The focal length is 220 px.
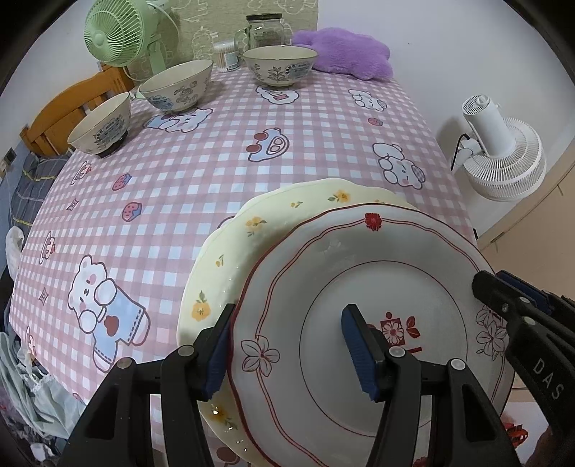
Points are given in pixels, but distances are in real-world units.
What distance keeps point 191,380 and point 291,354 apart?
5.8cm

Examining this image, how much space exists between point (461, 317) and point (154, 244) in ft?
0.848

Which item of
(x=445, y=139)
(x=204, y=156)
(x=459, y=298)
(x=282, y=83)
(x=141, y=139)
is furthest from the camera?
(x=445, y=139)

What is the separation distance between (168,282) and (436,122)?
77.0 centimetres

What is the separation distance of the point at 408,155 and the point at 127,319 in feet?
1.190

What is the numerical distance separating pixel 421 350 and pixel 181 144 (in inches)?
12.92

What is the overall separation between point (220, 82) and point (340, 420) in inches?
20.21

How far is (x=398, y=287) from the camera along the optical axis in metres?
0.131

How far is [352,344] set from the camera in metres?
0.097

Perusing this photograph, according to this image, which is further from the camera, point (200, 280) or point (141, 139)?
point (141, 139)

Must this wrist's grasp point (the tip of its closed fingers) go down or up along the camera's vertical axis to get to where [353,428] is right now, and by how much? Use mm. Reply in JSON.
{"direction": "down", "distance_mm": 67}

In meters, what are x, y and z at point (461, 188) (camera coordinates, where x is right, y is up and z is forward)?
(0.744, 0.272, 0.713)

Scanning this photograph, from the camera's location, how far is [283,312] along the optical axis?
0.370 feet

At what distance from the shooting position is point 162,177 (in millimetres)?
215

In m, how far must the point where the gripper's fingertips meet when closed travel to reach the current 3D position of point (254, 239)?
0.047

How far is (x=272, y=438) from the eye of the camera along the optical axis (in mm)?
74

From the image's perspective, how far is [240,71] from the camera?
0.353m

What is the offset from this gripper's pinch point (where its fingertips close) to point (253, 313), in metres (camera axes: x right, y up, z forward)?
(-0.017, 0.005, -0.027)

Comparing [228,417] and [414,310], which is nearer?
[228,417]

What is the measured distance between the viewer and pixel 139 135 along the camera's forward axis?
25.9cm

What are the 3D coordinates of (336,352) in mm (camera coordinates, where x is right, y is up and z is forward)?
(26, -58, 114)

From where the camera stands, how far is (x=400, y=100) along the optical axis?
316mm

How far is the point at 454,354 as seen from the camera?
104 millimetres

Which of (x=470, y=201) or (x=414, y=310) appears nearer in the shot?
(x=414, y=310)

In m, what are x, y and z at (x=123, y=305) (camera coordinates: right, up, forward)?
(-0.150, -0.049, 0.154)

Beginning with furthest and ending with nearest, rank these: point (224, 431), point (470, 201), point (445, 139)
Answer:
point (470, 201), point (445, 139), point (224, 431)

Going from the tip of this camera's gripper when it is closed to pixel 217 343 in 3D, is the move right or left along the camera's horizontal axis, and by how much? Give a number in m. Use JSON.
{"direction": "left", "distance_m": 0.030}
